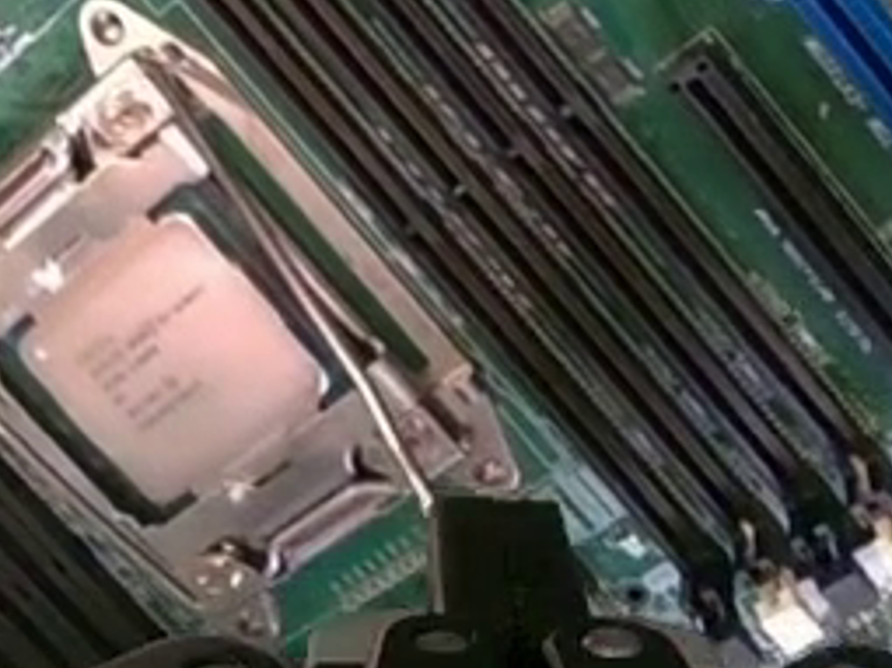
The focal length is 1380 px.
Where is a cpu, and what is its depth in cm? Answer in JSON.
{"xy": [187, 354], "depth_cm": 22.5}
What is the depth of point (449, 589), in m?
0.126
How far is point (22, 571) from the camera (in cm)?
25.3
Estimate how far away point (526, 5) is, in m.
0.203
